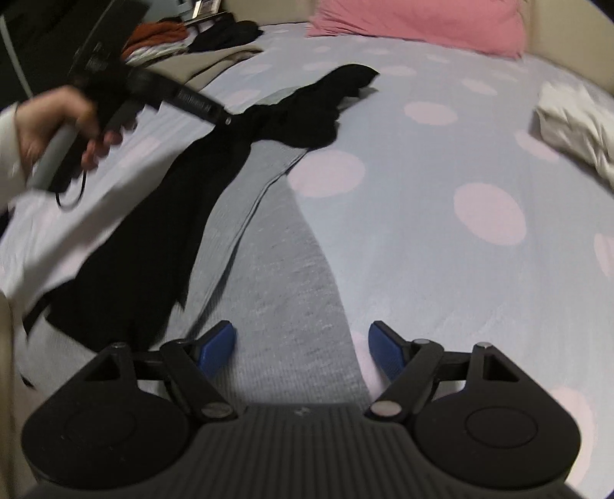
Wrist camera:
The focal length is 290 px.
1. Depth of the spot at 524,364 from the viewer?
Around 0.124 m.
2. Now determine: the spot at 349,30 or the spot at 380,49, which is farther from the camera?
The spot at 349,30.
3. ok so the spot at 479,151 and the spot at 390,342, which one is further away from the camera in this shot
The spot at 479,151.
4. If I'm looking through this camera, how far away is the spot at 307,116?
Around 0.274 m.
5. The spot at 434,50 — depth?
Around 0.532 m.
